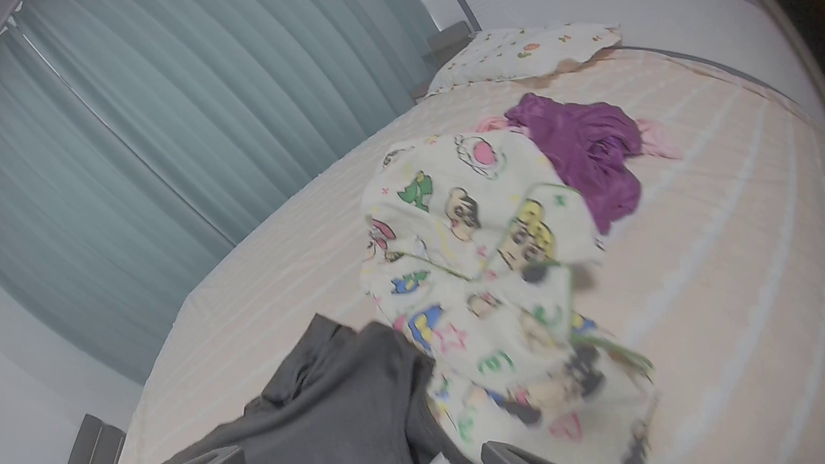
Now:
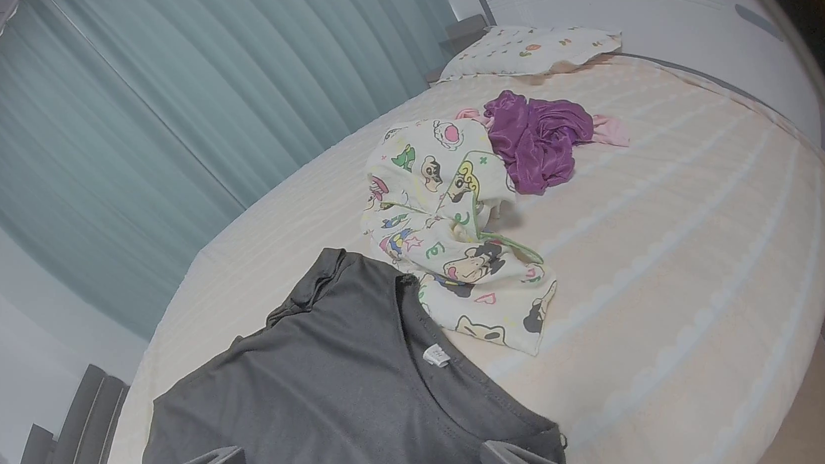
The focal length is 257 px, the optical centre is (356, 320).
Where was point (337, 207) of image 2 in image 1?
[329, 252]
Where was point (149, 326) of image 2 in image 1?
[143, 375]
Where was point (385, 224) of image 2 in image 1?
[396, 287]
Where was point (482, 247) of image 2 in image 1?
[573, 359]
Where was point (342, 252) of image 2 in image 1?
[337, 327]
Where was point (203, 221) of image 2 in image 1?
[192, 262]
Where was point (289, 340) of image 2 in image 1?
[278, 455]
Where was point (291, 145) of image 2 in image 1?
[277, 177]
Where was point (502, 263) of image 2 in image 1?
[599, 380]
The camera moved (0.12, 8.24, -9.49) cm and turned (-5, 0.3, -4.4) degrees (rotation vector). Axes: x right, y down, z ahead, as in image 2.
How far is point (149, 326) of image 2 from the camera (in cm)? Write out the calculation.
Same point in image 1: (143, 375)
Lens distortion: too large to triangulate
Estimated depth ≈ 193.6 cm
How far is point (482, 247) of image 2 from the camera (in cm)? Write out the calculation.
Same point in image 1: (573, 359)
Lens distortion: too large to triangulate
Estimated depth ≈ 20.6 cm
